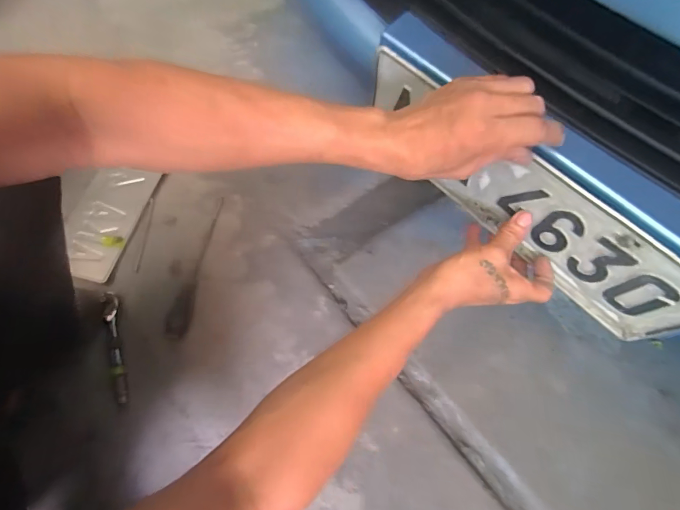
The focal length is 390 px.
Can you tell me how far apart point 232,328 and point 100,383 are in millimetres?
220

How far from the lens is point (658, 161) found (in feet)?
1.12

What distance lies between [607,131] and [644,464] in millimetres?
596

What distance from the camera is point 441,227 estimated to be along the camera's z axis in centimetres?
80.3

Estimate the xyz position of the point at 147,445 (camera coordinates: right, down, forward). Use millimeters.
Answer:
(-298, 295, 584)

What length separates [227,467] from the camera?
29.6cm

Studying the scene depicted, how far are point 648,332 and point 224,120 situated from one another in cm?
44.2

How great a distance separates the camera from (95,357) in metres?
0.61

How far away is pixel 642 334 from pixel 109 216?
82.7 cm

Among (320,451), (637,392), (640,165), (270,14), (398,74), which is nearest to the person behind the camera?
(320,451)

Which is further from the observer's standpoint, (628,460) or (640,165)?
(628,460)

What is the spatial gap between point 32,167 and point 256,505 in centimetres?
28.9

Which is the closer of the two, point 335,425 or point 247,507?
point 247,507

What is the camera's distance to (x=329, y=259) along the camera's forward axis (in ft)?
2.53

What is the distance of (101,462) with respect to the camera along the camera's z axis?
55.5 centimetres

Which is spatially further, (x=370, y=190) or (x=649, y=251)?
(x=370, y=190)

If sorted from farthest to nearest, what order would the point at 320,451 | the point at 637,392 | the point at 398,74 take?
the point at 637,392 → the point at 398,74 → the point at 320,451

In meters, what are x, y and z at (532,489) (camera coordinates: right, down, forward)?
(0.303, 0.370, 0.625)

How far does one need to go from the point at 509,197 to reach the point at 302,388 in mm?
285

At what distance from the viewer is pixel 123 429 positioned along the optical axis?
1.923 ft

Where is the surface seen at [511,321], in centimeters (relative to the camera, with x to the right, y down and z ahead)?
(30.4, 11.8, 70.4)

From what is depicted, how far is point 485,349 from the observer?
68.2 centimetres

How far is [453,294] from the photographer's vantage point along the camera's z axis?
379 mm
